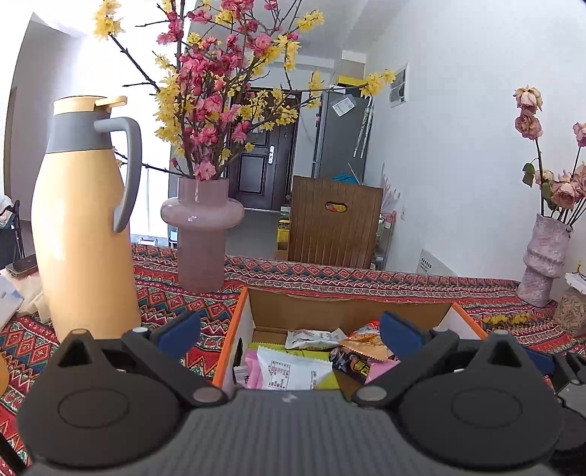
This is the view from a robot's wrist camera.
Operator: Is the spot at pixel (455, 198) nearer the camera than the spot at pixel (365, 156) is? True or false?
Robot: true
Operator: Please give distance of the spot at pixel (350, 164) from the spot at pixel (365, 134). No need to be exact. Tell me briefly.
Robot: About 0.4 m apart.
Operator: For this image, is the spot at pixel (82, 82) less than 1 m away from the camera? True or false?
Robot: false
Operator: Can you tell if the spot at pixel (152, 150) is closer to the camera than the spot at pixel (468, 271)? True or false?
Robot: false
Operator: Camera distance of the spot at pixel (350, 164)? No need to be exact. Tell me briefly.
Robot: About 3.0 m from the camera.
Operator: what depth is the spot at pixel (365, 134) at
No need to be exact. Tell me briefly.
Robot: I'd say 2.9 m.
Operator: Taking depth into account, what's the distance between the spot at pixel (152, 150) and the spot at pixel (365, 156)? No need to be exact. Tell me briefly.
Robot: That's roughly 2.2 m.
